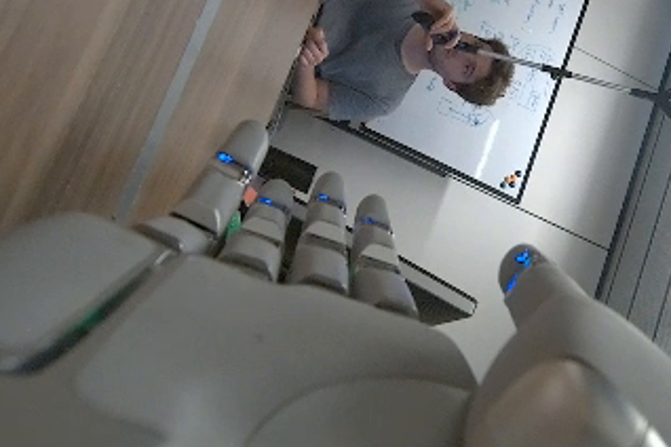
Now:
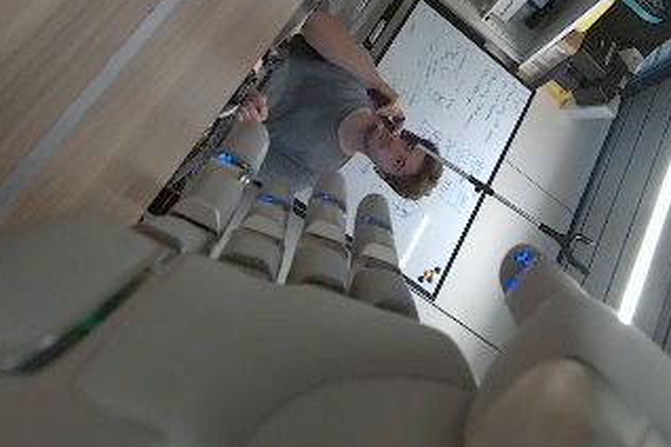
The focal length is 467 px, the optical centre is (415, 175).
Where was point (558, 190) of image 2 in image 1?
[635, 68]
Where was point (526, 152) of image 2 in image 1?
[597, 34]
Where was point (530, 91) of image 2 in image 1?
out of view
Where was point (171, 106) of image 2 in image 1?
[254, 61]
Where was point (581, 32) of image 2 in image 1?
out of view
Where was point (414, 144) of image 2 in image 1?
[476, 50]
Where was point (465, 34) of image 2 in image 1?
out of view
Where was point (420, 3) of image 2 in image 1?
out of view
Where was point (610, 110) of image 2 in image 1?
out of view
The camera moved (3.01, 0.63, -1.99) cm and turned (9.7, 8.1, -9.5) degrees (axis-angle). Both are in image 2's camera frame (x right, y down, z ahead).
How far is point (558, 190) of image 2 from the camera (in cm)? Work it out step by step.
Same point in image 1: (635, 68)
Lens distortion: small, but non-square pixels can throw off triangulation
Depth by eye ≈ 277.2 cm
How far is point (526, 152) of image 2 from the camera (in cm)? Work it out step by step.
Same point in image 1: (597, 34)
Lens distortion: small, but non-square pixels can throw off triangulation
Depth by eye ≈ 272.5 cm
